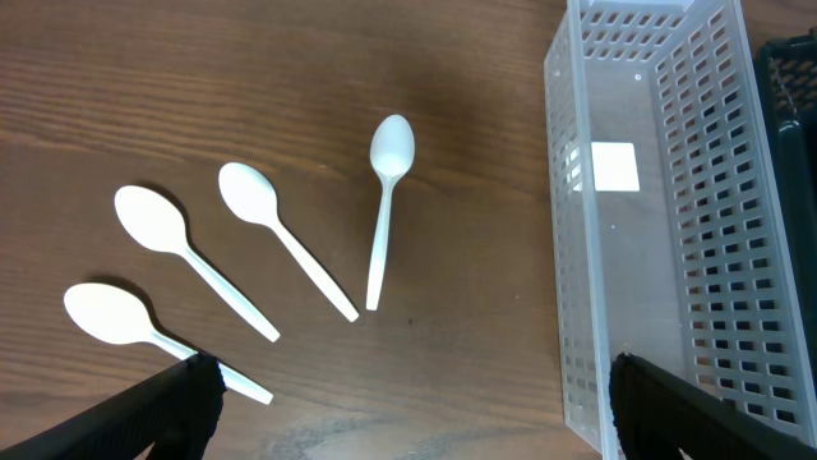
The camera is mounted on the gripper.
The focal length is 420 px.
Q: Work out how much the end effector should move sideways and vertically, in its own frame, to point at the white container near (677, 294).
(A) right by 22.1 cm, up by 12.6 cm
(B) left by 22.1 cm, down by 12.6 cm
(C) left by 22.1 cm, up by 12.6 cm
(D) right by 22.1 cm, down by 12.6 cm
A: D
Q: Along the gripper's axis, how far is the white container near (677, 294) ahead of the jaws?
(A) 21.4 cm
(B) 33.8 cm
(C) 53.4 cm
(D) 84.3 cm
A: A
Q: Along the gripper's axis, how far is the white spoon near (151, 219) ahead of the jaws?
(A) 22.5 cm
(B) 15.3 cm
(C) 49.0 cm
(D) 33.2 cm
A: A
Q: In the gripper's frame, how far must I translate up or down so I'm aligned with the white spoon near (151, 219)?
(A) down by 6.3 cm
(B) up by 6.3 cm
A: A
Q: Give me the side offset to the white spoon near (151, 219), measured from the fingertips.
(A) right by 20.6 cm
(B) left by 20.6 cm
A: B
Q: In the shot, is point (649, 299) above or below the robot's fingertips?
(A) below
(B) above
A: B
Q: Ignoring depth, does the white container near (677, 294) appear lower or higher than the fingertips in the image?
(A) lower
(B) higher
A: B
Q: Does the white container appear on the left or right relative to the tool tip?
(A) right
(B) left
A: A
